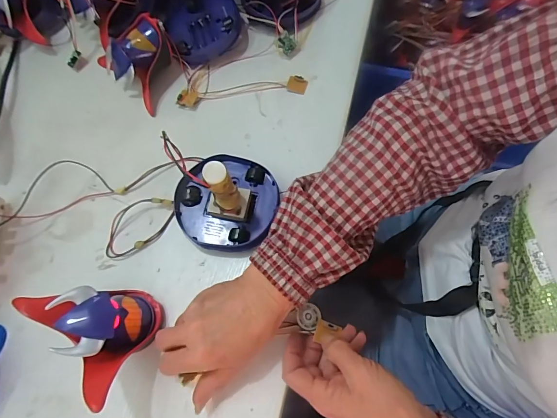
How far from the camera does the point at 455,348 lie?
14.84 inches

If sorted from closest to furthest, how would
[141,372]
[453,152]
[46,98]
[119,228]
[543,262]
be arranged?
1. [543,262]
2. [453,152]
3. [141,372]
4. [119,228]
5. [46,98]

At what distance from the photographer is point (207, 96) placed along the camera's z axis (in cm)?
47.2

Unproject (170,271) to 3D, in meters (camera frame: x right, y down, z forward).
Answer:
(-0.117, 0.069, 0.389)

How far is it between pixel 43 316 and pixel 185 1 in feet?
1.426

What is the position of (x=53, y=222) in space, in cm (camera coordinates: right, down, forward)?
(-26.2, 1.6, 42.8)

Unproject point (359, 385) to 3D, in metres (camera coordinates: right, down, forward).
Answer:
(0.067, 0.146, 0.279)

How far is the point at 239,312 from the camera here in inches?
11.59

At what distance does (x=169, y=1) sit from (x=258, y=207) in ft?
1.131

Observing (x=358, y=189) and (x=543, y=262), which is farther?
(x=358, y=189)

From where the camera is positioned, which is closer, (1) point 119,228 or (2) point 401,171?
(2) point 401,171

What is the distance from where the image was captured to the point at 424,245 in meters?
0.428

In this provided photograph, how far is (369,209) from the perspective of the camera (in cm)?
30.0

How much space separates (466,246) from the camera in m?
0.376

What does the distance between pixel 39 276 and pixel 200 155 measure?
22.2 cm

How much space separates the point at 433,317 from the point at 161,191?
352mm

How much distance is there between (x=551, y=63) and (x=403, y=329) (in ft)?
1.159

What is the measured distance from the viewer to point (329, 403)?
0.283 metres

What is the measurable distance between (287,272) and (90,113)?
0.369m

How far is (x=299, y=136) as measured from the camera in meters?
0.442

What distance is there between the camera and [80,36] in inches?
21.30

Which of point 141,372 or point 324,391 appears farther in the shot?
point 141,372

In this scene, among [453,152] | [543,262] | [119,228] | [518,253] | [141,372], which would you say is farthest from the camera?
[119,228]
